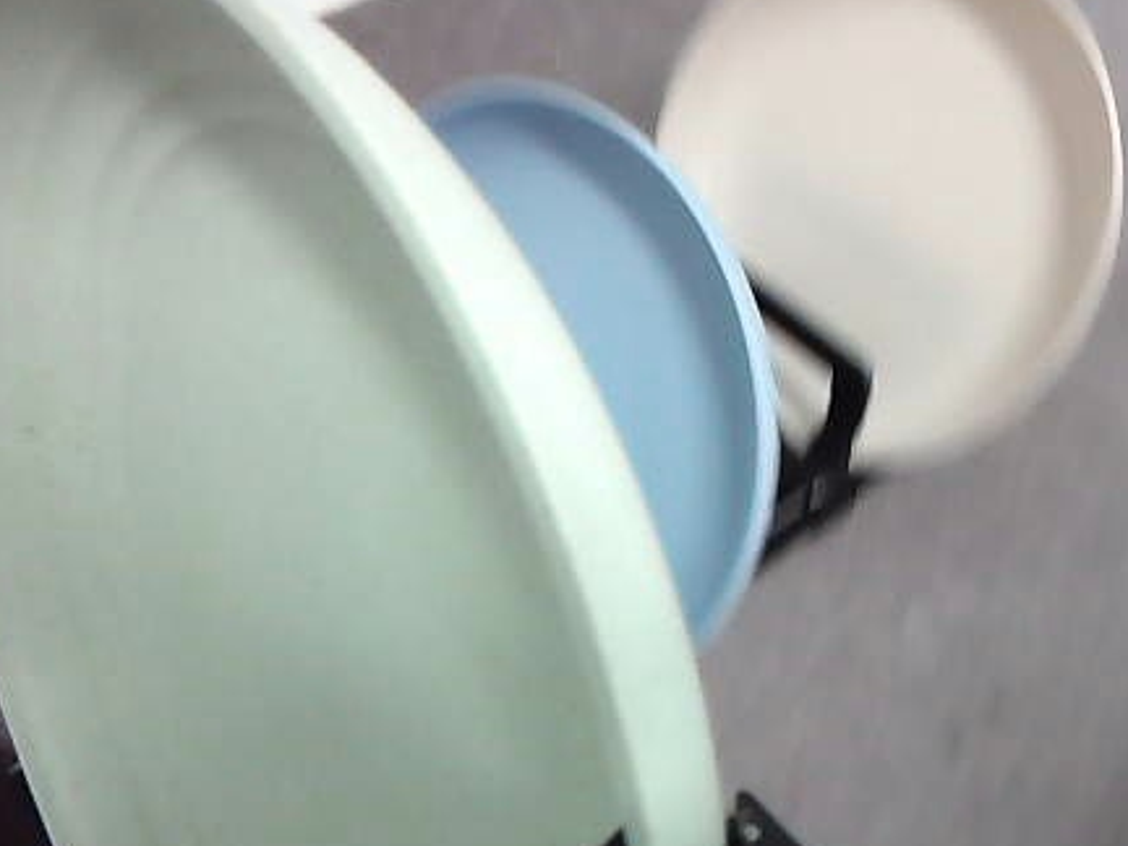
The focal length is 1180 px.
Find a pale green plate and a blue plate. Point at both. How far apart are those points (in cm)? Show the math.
Pale green plate: at (325, 599), depth ≈ 16.8 cm
Blue plate: at (625, 251), depth ≈ 37.3 cm
Gap across the image ≈ 11.3 cm
Depth gap = 37.3 - 16.8 = 20.5 cm
Straight-line distance = √(gap across the image² + depth gap²) = √(11.3² + 20.5²) = 23.4 cm
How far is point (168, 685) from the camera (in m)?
0.206
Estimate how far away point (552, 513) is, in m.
0.090
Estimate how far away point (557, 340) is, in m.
0.099
